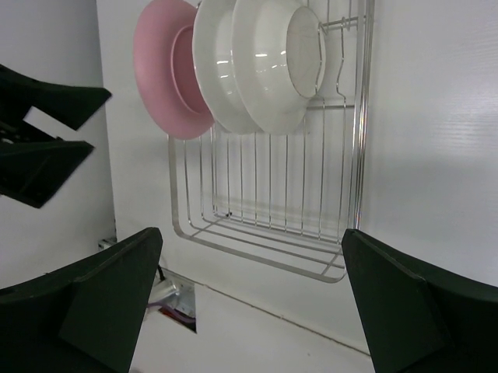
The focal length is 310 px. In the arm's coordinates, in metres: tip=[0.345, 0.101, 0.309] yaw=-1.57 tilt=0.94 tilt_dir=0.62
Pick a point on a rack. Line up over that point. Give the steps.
Rack: pixel (274, 201)
Where the gripper would land: (401, 179)
Error right in the image: about -0.199 m
Error up in the image: about -0.050 m
Image right, in the arm's axes = (cos(yaw), sin(yaw)) = (cos(-1.57), sin(-1.57)) = (0.001, -1.000)
Image up, in the arm's axes = (-sin(yaw), cos(yaw)) = (1.000, 0.001)
Move = error right * image right + error up * image up = -0.199 * (0.001, -1.000) + (-0.050) * (1.000, 0.001) = (-0.050, 0.199) m
Target = tip + move = (0.345, 0.101) + (-0.050, 0.199) = (0.295, 0.300) m
Distance to move = sqrt((-0.050)^2 + 0.199^2) = 0.205 m
Already lined up (within 0.02 m)? 0.205 >= 0.02, so no
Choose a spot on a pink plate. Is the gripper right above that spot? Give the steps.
Pink plate: pixel (163, 61)
Where the gripper would land: (401, 179)
Error right in the image: about -0.222 m
Error up in the image: about 0.143 m
Image right, in the arm's axes = (cos(yaw), sin(yaw)) = (cos(-1.57), sin(-1.57)) = (0.001, -1.000)
Image up, in the arm's axes = (-sin(yaw), cos(yaw)) = (1.000, 0.001)
Move = error right * image right + error up * image up = -0.222 * (0.001, -1.000) + 0.143 * (1.000, 0.001) = (0.143, 0.222) m
Target = tip + move = (0.345, 0.101) + (0.143, 0.222) = (0.488, 0.323) m
Distance to move = sqrt(0.143^2 + 0.222^2) = 0.264 m
Lined up (within 0.02 m)? 0.264 >= 0.02, so no
